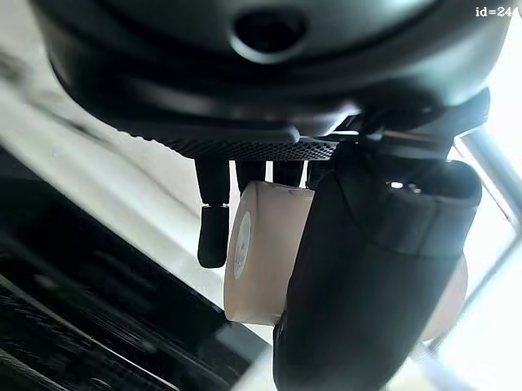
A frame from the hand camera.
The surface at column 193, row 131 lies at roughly 6.0 cm from the camera.
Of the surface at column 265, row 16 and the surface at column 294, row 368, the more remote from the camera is the surface at column 294, row 368.
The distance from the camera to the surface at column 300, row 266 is 7.9 cm.
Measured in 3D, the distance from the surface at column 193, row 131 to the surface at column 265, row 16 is 3.1 cm.
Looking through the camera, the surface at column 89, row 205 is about 36.1 cm away.
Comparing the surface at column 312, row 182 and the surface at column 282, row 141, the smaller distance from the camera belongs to the surface at column 282, row 141.
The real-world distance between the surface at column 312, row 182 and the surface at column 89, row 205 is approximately 36.5 cm.
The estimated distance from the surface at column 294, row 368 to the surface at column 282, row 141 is 7.5 cm.
